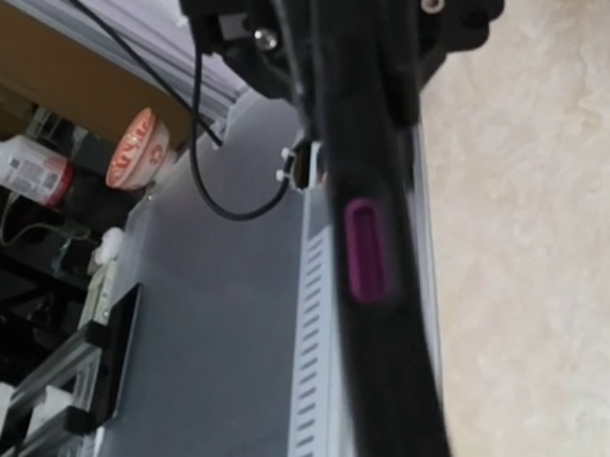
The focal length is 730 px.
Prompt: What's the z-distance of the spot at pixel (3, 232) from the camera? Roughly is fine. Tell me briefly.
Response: Close to 3249 millimeters.

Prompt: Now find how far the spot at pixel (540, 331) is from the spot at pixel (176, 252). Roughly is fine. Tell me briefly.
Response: About 510 millimeters apart.

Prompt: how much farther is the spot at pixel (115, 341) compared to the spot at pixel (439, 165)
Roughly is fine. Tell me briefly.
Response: Around 324 millimeters, I think.

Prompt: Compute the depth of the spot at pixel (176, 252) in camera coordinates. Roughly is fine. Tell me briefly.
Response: The spot at pixel (176, 252) sits about 781 millimeters away.

